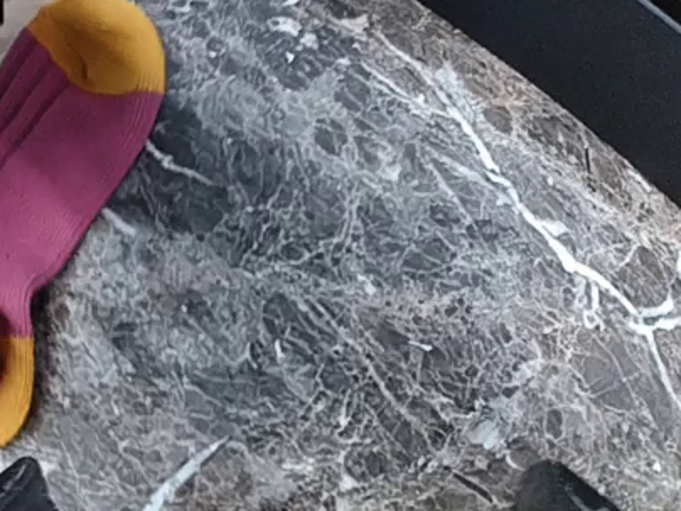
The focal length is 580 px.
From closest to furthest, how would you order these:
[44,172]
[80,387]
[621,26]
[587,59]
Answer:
[80,387], [44,172], [621,26], [587,59]

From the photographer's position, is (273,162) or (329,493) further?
(273,162)

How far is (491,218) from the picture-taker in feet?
0.77

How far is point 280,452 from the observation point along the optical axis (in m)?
0.18

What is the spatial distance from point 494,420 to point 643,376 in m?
0.07

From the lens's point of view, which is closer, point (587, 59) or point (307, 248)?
point (307, 248)

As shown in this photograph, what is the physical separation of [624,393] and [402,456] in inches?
3.81

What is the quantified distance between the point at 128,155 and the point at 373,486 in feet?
0.49

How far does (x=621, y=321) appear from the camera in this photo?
0.22 metres

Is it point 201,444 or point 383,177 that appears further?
point 383,177

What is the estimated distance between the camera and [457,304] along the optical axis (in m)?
0.21

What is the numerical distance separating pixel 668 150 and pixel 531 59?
8.2 cm

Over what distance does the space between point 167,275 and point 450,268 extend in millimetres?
105

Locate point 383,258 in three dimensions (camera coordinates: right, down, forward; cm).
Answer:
(1.6, 0.1, 21.5)

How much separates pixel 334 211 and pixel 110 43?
11.2 cm

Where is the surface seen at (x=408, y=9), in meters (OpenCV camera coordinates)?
(0.038, -0.129, 0.286)

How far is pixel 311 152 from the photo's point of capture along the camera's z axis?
231 millimetres

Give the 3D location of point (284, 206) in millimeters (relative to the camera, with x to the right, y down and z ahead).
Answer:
(-21, -18, 217)

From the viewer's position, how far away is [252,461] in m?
0.17

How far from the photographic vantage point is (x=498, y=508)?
18.0 cm

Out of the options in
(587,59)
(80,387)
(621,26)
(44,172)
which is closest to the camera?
(80,387)

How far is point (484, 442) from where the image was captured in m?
0.19

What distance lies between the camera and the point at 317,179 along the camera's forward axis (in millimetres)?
225
